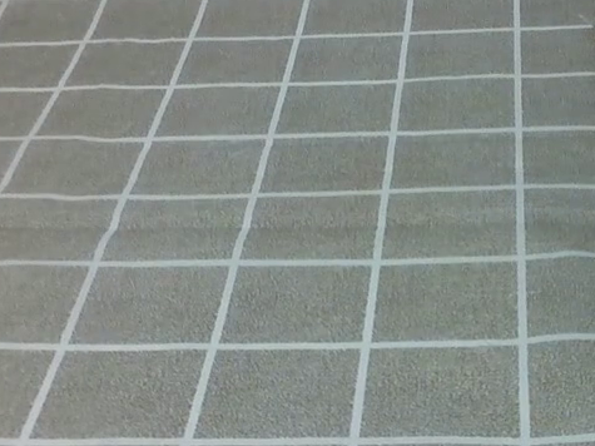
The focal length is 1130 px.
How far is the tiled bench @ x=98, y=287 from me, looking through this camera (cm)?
about 38.9 cm
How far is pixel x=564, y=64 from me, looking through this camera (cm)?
about 46.7 cm
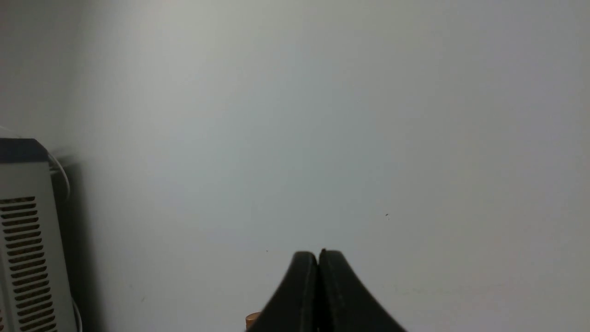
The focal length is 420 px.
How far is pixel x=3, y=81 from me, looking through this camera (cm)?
about 43.1 cm
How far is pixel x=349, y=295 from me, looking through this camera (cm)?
about 8.7 cm
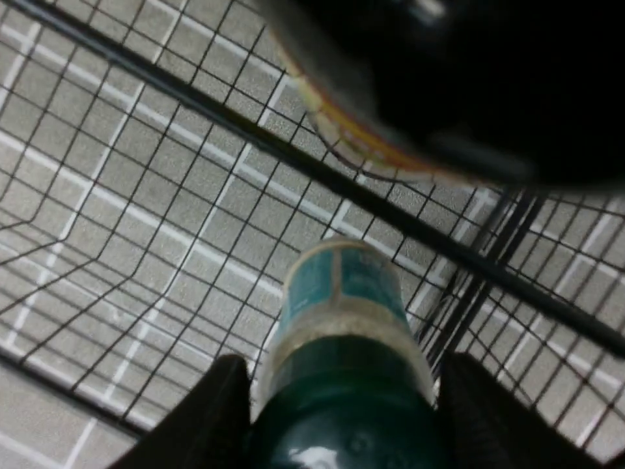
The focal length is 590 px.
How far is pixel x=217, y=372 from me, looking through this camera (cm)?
about 10.7 cm
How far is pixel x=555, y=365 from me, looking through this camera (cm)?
about 27.5 cm
